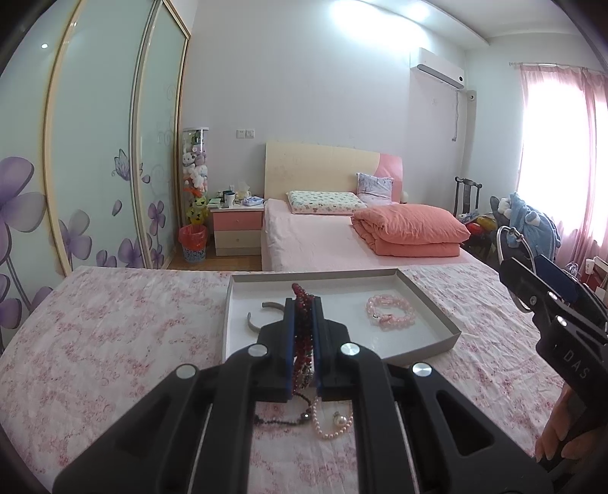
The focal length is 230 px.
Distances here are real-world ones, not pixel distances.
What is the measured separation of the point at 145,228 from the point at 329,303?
155.6 cm

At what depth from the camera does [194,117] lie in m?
1.80

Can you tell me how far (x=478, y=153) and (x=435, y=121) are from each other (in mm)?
720

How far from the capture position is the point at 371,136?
2.21 metres

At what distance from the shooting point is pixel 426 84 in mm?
2010

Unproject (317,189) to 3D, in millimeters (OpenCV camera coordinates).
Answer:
(140, -576, 2250)

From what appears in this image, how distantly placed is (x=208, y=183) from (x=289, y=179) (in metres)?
0.80

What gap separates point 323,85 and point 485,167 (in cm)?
216.3

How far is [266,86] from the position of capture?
1.82m

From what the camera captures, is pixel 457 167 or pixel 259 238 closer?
pixel 259 238

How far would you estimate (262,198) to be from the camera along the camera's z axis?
222.9cm

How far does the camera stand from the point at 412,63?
184.4 cm

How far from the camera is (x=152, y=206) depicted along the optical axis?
147.6 cm

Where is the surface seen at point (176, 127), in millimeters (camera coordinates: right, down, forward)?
(-1198, -1136, 1759)

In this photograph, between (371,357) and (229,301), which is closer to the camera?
(371,357)

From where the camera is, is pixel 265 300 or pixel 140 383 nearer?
pixel 140 383

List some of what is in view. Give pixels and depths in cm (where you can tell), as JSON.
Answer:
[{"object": "pink bead bracelet", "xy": [390, 312]}, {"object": "dark thin chain", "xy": [281, 420]}, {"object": "grey open cuff", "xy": [258, 317], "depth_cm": 33.6}, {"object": "pink floral tabletop", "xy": [114, 342], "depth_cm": 23.4}, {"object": "dark red bead strand", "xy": [303, 334]}, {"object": "grey tray", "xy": [427, 303], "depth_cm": 35.5}]
